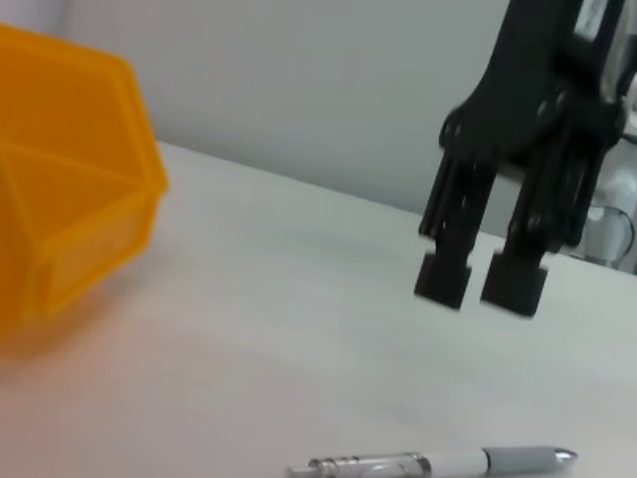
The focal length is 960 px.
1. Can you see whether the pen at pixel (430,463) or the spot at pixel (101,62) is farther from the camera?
The spot at pixel (101,62).
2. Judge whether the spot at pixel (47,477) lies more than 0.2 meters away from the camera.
Yep.
